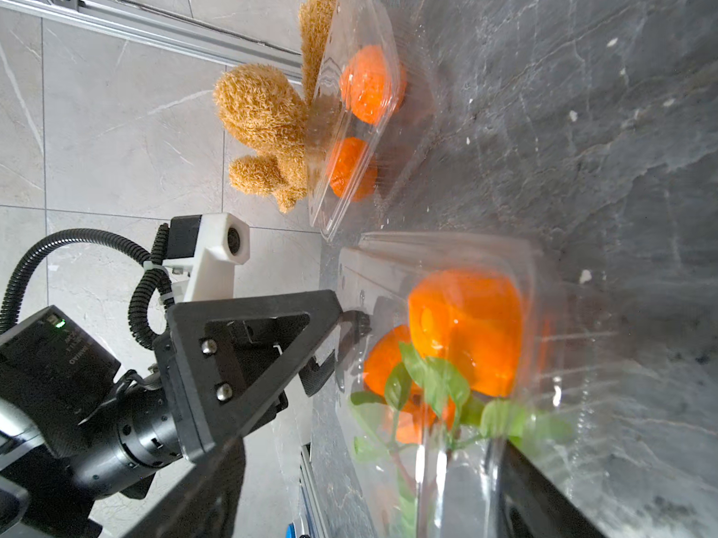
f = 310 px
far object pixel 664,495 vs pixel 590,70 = pixel 590,70
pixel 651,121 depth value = 11.3 cm
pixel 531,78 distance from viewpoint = 16.2 cm
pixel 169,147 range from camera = 54.6 cm
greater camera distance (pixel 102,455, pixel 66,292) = pixel 66,292
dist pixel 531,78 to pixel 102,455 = 30.9 cm
